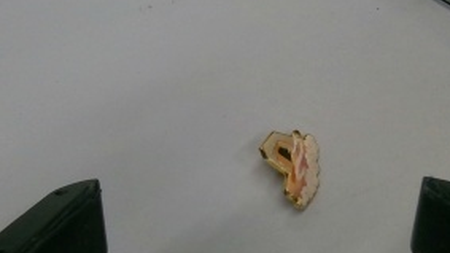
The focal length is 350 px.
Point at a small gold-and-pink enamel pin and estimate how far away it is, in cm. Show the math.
Location: (293, 169)
Edges: (279, 133), (315, 193)
Size in the image = sqrt((315 - 279)**2 + (193 - 133)**2) = 70 px
Real size ~ 3.1 cm
Distance = focal length * real size / size in the image = 350 * 3.1 / 70 = 15.5 cm
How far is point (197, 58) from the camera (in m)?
0.192
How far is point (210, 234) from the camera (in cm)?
14.3
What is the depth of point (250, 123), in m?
0.172
